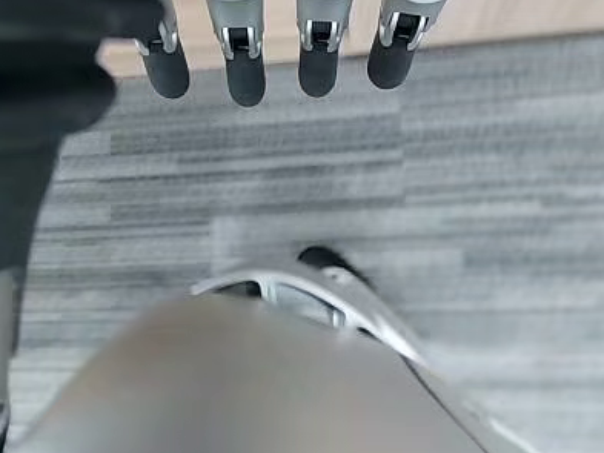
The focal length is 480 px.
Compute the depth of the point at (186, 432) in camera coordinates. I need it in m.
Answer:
I'd estimate 0.15 m.
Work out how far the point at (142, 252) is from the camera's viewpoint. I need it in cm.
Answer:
I'd say 66 cm.
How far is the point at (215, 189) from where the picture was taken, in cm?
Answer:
Roughly 66 cm.
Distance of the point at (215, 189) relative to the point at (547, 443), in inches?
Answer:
roughly 20 in
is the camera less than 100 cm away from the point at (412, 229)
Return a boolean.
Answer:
True
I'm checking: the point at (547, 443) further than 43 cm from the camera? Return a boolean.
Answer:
True
